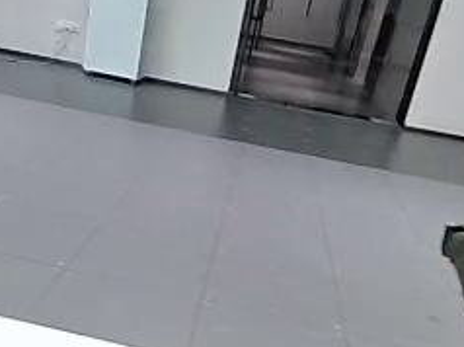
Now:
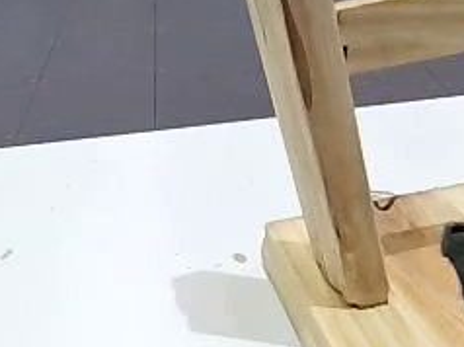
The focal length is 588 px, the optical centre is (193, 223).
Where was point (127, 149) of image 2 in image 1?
out of view
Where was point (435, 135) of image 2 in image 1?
out of view
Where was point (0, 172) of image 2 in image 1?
out of view
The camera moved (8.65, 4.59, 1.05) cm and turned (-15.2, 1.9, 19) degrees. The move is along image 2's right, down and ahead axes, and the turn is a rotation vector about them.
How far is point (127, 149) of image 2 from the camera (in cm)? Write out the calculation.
In image 1: out of view, so can't triangulate
Estimated depth ≈ 43.4 cm
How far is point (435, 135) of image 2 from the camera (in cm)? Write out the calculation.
In image 1: out of view, so can't triangulate
Estimated depth ≈ 41.1 cm
